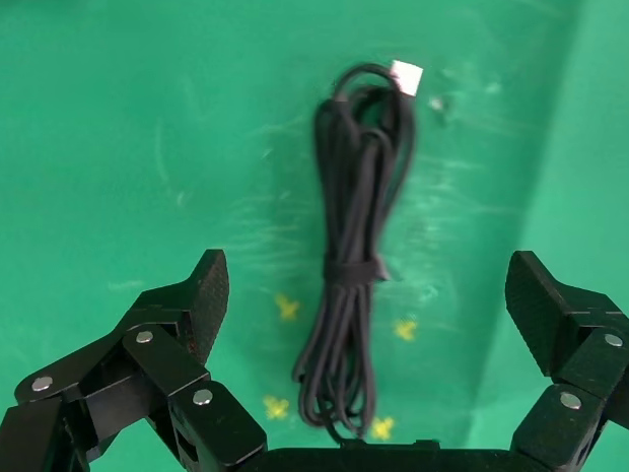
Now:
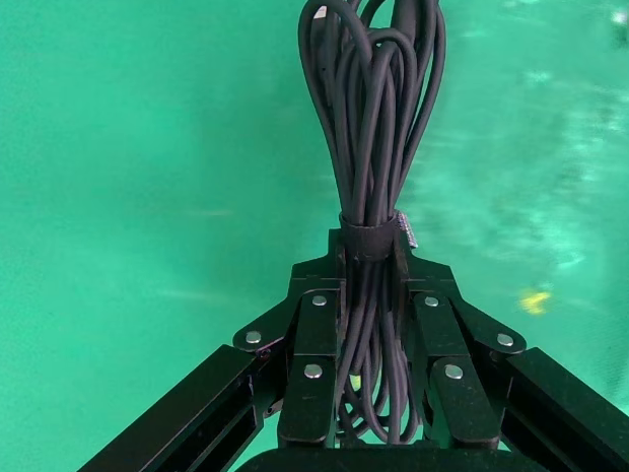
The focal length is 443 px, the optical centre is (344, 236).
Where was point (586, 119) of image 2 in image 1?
[423, 183]
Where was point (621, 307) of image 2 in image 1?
[474, 326]
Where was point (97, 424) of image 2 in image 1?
out of view
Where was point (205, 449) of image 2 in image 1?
on the gripper
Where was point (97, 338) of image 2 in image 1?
hidden
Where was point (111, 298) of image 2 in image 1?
hidden
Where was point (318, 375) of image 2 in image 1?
on the gripper
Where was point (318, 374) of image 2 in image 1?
on the gripper
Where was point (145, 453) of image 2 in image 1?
on the gripper
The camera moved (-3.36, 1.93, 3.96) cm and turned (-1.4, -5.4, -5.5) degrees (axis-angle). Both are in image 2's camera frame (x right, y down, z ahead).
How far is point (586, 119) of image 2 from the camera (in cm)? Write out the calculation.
In image 1: (423, 183)
Lens distortion: small
Without the rotation = (423, 183) rotated by (1.4, 5.4, 5.5) degrees = (473, 181)
Shift in x = 473 − 586 = -113 px
Pixels from centre = 473 − 344 = 129 px
Depth = (focal length × move right − pixels from centre × move ahead) / shift = (443 × (-3.36) − 129 × 3.96) / (-113) = (-1488.48 − 510.84) / (-113) = -1999.32 / (-113) = 17.7 cm
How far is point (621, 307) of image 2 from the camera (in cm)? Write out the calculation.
In image 1: (474, 326)
Lens distortion: small
Without the rotation = (474, 326) rotated by (1.4, 5.4, 5.5) degrees = (511, 332)
Shift in x = 511 − 621 = -110 px
Pixels from centre = 511 − 344 = 167 px
Depth = (focal length × move right − pixels from centre × move ahead) / shift = (443 × (-3.36) − 167 × 3.96) / (-110) = (-1488.48 − 661.32) / (-110) = -2149.8 / (-110) = 19.5 cm
